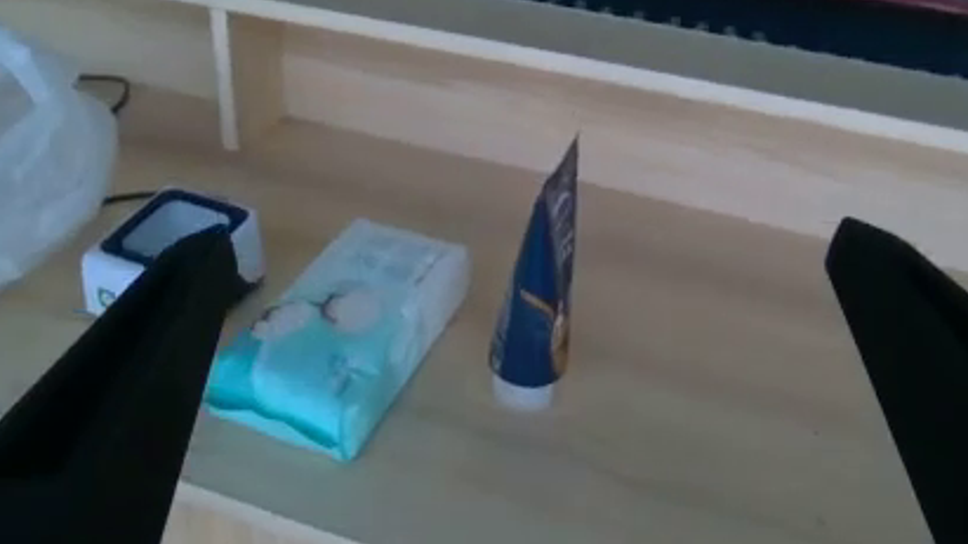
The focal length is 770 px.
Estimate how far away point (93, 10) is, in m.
0.886
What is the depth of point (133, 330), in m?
0.096
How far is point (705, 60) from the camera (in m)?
0.673
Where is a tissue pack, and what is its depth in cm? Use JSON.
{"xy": [312, 370], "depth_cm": 49.5}
